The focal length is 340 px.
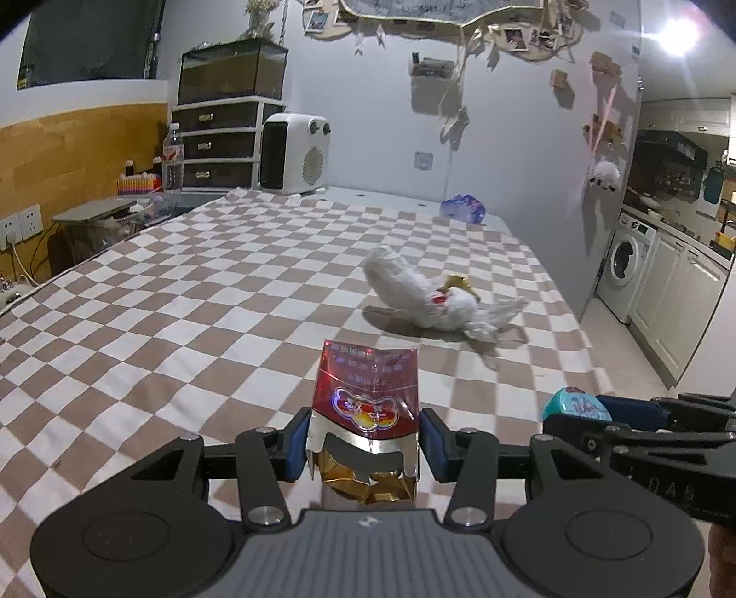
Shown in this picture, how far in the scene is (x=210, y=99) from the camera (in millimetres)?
771

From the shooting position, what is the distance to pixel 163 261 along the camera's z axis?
43.2 centimetres

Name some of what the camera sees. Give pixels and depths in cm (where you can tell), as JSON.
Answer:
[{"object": "red cigarette pack", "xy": [367, 405], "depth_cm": 14.2}, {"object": "white heater", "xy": [295, 154], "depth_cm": 75.4}, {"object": "gold wrapper", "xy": [460, 283], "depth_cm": 36.7}, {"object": "washing machine", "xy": [626, 258], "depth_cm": 218.3}, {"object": "water bottle", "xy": [174, 159]}, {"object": "blue bag", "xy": [462, 209], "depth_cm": 75.1}]

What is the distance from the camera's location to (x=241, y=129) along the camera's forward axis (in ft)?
2.600

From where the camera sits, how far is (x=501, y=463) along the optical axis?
88 millimetres

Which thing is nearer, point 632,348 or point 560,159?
point 560,159

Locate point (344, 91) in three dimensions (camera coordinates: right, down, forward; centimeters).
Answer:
(-7.5, -77.0, 88.1)

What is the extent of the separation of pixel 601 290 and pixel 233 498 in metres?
3.296

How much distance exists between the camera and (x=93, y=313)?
297 millimetres

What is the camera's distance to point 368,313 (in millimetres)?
363

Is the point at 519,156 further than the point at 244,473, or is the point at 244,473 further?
the point at 519,156

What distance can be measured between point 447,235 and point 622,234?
8.684ft

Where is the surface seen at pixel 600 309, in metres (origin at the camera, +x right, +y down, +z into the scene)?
(1.958, -0.225, 2.402)

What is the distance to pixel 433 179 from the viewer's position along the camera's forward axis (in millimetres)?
978

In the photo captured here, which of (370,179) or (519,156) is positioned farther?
(370,179)

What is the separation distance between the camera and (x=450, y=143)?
905 millimetres

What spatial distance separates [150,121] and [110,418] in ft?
4.286

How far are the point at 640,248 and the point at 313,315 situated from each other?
2797 mm
